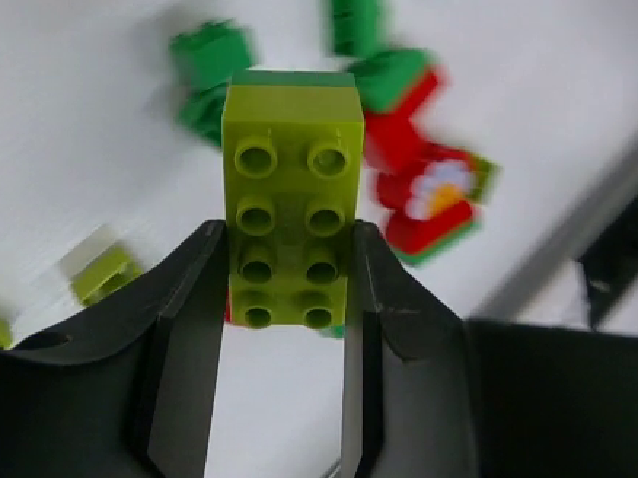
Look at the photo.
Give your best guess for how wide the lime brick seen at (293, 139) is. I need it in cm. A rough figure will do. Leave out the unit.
3
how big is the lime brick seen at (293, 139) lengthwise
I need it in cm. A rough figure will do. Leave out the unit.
6
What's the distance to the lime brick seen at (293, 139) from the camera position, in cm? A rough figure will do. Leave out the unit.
13
